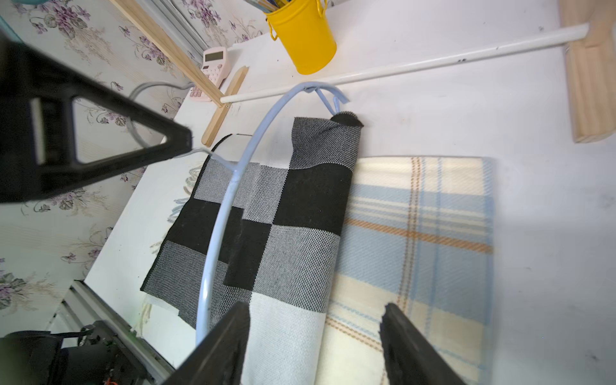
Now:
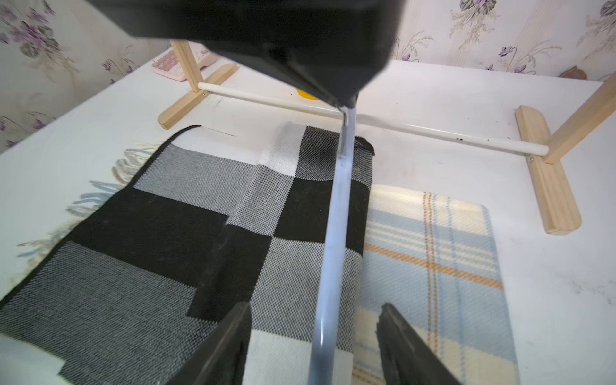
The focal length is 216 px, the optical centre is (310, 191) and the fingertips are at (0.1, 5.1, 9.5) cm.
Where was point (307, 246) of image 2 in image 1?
[292, 230]
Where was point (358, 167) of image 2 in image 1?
[336, 149]
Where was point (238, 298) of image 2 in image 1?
[250, 271]
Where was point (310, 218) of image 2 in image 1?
[297, 206]
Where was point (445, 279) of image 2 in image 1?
[423, 247]
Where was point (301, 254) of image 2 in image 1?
[288, 237]
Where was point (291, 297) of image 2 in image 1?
[280, 270]
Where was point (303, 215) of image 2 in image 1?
[292, 203]
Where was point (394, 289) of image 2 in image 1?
[373, 259]
